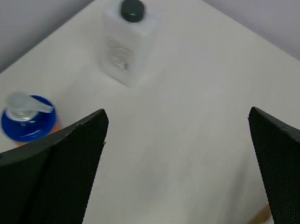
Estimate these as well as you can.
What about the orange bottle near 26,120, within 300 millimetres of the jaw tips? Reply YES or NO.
YES

